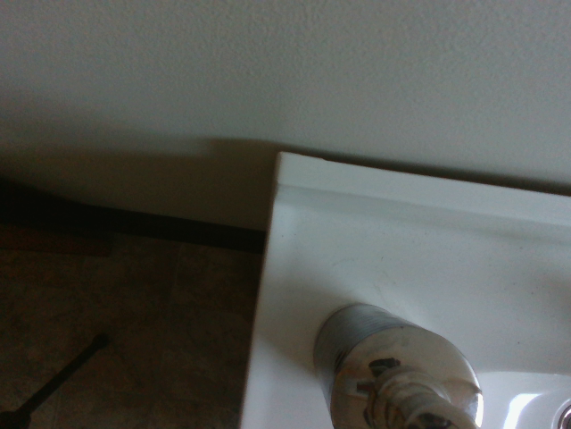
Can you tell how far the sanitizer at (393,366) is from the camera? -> 235 millimeters
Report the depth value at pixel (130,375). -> 1211 millimeters
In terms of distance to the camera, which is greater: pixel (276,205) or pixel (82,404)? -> Pixel (82,404)
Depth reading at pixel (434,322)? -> 390 millimeters
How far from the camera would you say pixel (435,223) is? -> 388 millimeters
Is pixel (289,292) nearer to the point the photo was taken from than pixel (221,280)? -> Yes
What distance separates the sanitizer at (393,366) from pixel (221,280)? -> 1019 millimeters
